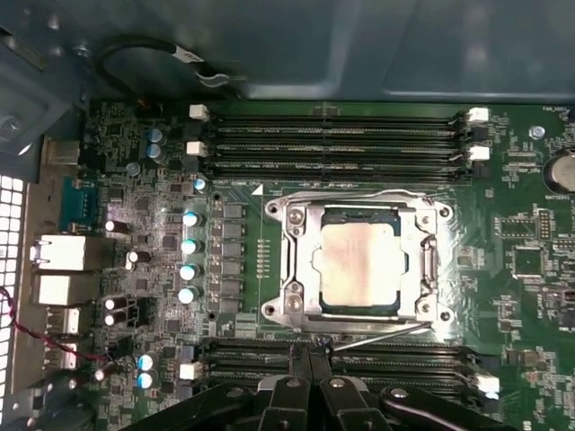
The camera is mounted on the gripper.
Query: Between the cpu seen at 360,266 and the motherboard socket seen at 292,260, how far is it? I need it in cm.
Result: Straight-line distance, the motherboard socket seen at 292,260 to the cpu seen at 360,266: 3.6 cm.
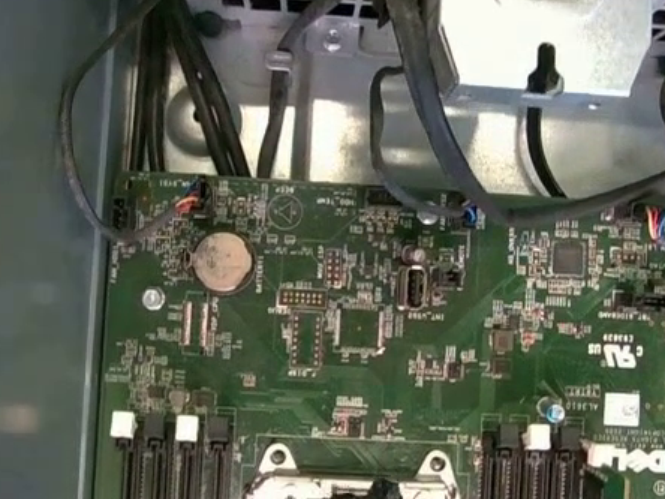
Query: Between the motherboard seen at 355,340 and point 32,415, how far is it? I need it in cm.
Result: Straight-line distance, point 32,415 to the motherboard seen at 355,340: 10.5 cm.
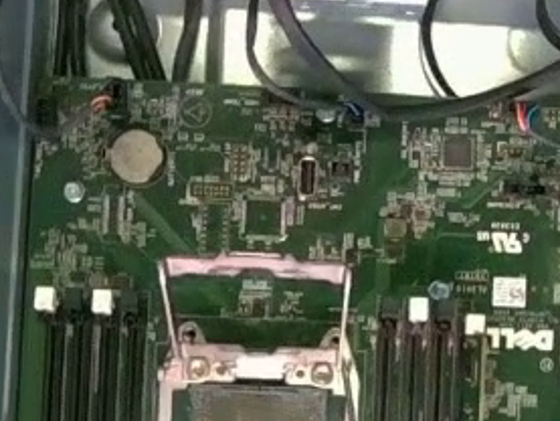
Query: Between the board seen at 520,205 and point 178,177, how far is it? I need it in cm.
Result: Straight-line distance, point 178,177 to the board seen at 520,205: 13.3 cm.
